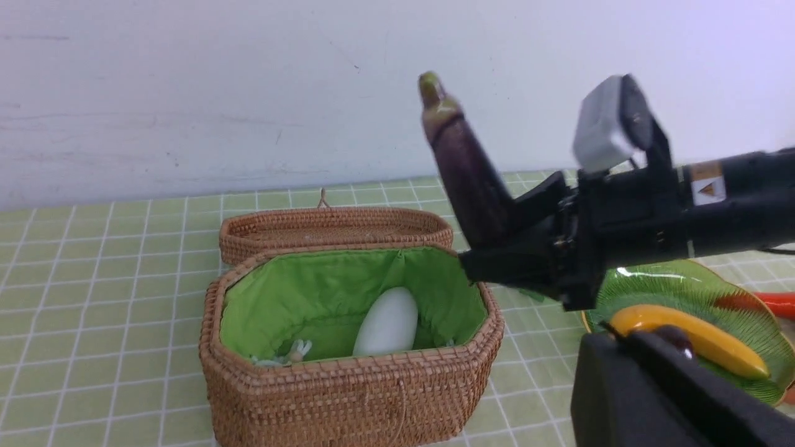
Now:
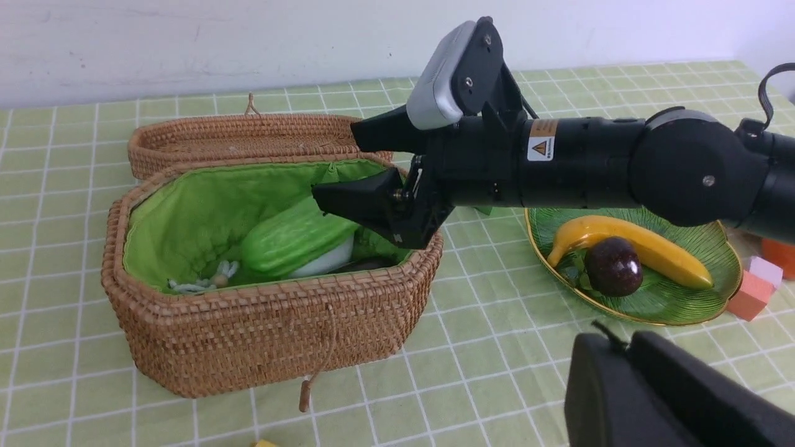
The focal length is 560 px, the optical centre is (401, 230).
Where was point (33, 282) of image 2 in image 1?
[126, 356]
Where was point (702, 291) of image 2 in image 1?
[758, 381]
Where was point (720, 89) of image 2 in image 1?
hidden
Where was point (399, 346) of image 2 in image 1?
[460, 427]
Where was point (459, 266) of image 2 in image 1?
[515, 350]
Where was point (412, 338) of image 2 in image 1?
[472, 421]
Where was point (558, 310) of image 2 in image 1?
hidden
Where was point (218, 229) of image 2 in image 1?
[295, 310]
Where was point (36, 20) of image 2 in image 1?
[142, 127]
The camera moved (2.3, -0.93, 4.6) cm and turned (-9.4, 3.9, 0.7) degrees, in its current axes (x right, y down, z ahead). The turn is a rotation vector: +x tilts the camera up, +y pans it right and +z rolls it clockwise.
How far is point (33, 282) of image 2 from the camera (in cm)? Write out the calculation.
Same point in image 1: (126, 356)
Lens distortion: small
Without the rotation = (126, 356) rotated by (9.4, -3.9, -0.7) degrees = (85, 268)
Parallax in x = 85 - 33 = 52 px
Pixels from centre = 85 - 401 = -316 px
Depth = (focal length * move right - pixels from centre * move ahead) / parallax = (560 * 2.3 - (-316) * 4.6) / 52 = (1288 - (-1453.6)) / 52 = 2741.6 / 52 = 52.7 cm
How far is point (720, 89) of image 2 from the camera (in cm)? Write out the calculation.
Same point in image 1: hidden, so can't triangulate
Estimated depth ≈ 102.4 cm
